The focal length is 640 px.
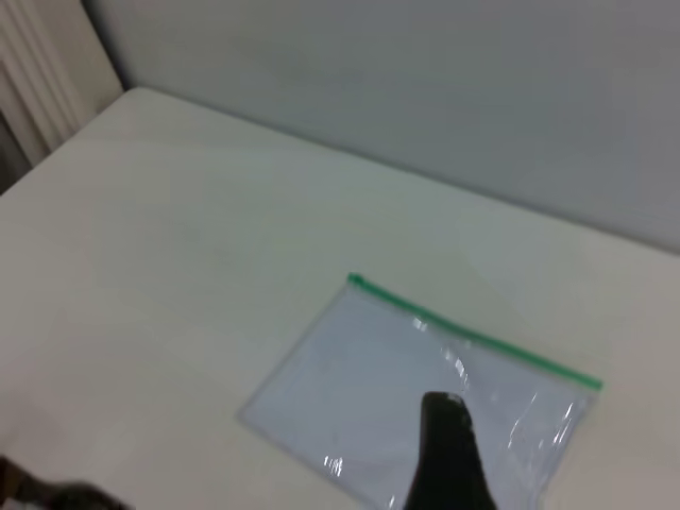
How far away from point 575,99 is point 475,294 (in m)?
0.241

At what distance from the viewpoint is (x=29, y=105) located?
101.5 centimetres

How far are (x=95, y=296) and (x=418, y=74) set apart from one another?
0.489m

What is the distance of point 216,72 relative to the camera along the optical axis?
0.980m

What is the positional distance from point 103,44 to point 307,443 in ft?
2.535

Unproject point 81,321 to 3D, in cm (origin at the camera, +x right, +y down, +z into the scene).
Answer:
(-31.5, 7.6, 81.0)

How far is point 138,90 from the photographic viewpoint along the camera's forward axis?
110.1cm

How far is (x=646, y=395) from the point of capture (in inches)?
26.25

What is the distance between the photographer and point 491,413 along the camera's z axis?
672 mm

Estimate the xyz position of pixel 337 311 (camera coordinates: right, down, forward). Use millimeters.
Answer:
(4, 62, 773)

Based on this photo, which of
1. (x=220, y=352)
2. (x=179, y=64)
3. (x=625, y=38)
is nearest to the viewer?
(x=625, y=38)

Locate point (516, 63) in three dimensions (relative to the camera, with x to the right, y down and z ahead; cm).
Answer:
(19.2, -20.8, 68.4)

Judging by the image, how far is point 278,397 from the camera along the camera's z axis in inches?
28.03

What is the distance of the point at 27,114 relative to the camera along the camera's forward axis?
102.1 cm

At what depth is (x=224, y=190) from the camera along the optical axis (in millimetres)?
928

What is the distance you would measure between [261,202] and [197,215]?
0.092m

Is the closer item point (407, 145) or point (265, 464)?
point (265, 464)

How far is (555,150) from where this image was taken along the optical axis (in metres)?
0.752

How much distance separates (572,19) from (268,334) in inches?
18.18

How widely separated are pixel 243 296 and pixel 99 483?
0.858 ft

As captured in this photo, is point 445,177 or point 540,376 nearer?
point 540,376

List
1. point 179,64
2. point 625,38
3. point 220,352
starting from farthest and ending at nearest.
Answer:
point 179,64, point 220,352, point 625,38

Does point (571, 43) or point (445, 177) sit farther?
point (445, 177)
